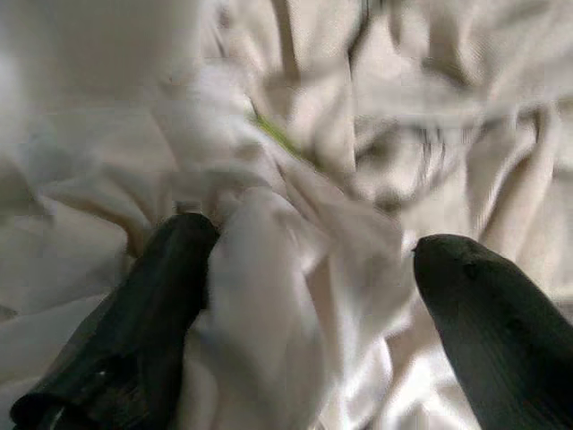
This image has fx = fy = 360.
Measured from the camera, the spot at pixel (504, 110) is 12.0 centimeters away.
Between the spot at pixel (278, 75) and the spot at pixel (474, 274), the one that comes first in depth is the spot at pixel (474, 274).
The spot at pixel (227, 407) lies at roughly 6.5 centimeters from the camera.
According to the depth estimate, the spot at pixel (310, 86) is 12.0 centimeters from the camera.
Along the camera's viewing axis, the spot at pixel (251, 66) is 11.7 centimeters out.
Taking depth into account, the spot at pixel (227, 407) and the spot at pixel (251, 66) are 9.7 centimeters apart.
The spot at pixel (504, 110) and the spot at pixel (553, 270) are 5.5 centimeters apart.
